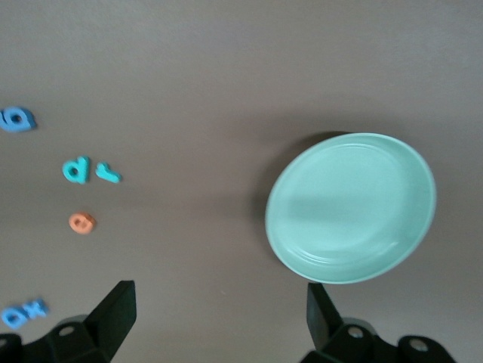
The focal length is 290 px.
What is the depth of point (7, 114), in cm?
30.6
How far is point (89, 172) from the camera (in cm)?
34.2
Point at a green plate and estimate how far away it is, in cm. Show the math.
Pixel: (351, 206)
Opposite edges: (268, 235), (433, 180)
Apparent size = √((433 − 268)² + (235 − 180)²) = 174 px
Real size ≈ 19.9 cm
Distance = focal length × real size / apparent size = 290 × 19.9 / 174 = 33.2 cm
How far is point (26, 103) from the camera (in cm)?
31.1
